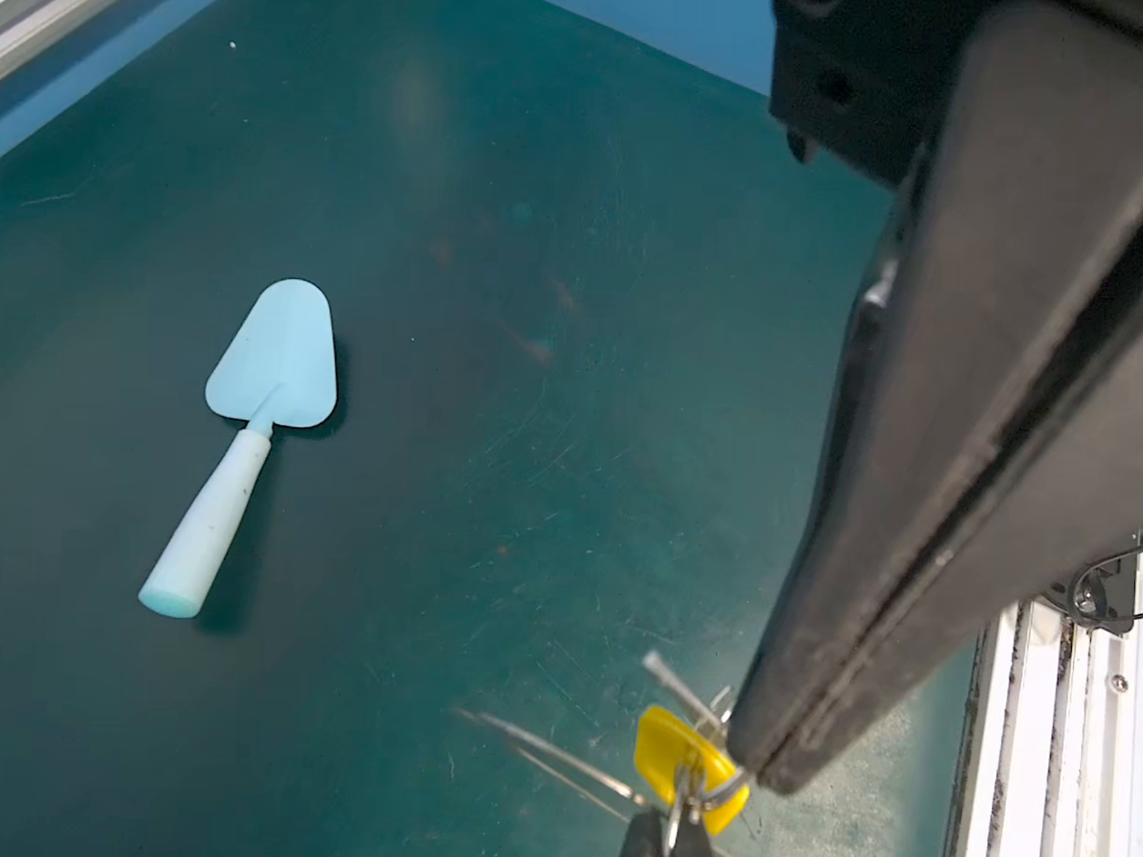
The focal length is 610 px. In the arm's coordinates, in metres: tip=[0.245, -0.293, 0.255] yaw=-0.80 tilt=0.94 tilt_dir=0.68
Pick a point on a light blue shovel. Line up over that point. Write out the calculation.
Light blue shovel: at (252, 442)
Where the gripper would land: (591, 840)
Error right in the picture ≈ -0.201 m
Error up in the picture ≈ 0.190 m
Picture right, in the arm's axes = (cos(yaw), sin(yaw)) = (cos(-0.80), sin(-0.80)) = (0.697, -0.717)
Picture up, in the arm's axes = (-sin(yaw), cos(yaw)) = (0.717, 0.697)
Move = error right * picture right + error up * picture up = -0.201 * (0.697, -0.717) + 0.190 * (0.717, 0.697) = (-0.004, 0.277) m
New position = tip + move = (0.245, -0.293) + (-0.004, 0.277) = (0.241, -0.016) m
Distance to move = sqrt((-0.004)^2 + 0.277^2) = 0.277 m
Lined up to begin with (within 0.02 m)? 0.277 >= 0.02, so no
